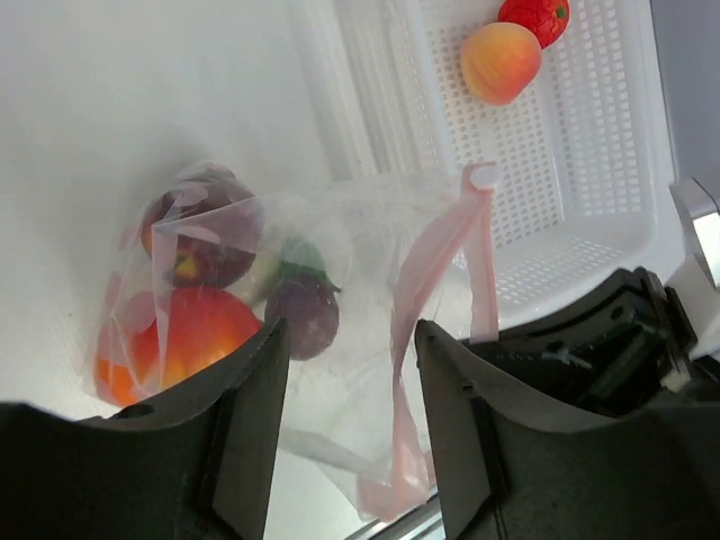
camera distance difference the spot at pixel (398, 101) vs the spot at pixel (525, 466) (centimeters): 40.3
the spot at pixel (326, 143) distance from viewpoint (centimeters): 43.4
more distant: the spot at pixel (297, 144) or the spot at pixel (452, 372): spot at pixel (297, 144)
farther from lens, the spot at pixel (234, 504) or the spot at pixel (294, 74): spot at pixel (294, 74)
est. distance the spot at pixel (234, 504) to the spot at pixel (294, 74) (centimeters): 40.8
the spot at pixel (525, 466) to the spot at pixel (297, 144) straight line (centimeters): 40.5
